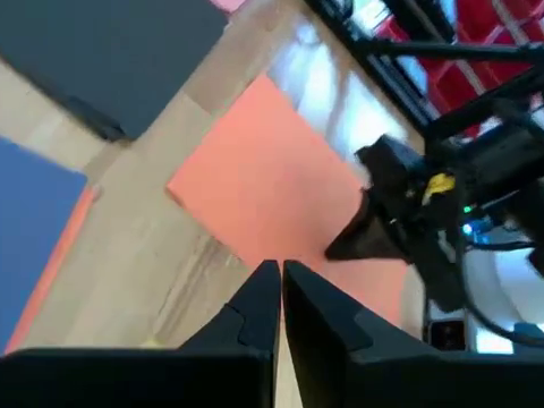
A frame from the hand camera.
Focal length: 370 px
The 3D distance between the point at x=189, y=316 and the point at x=333, y=127 comes to 35 cm.
From where the picture was taken, the point at x=526, y=373 is about 4 cm away.
Seen from the camera, the point at x=333, y=127 lies further off than the point at x=319, y=228 by about 11 cm.
Looking at the point at x=42, y=62 and the point at x=14, y=280, what sits nearer the lens is the point at x=14, y=280.
The estimated depth of the point at x=139, y=159 from the camera is 28 cm.
The depth of the point at x=189, y=316 is 26 cm.
The estimated distance from the point at x=42, y=62 to the point at x=319, y=228 is 30 cm.
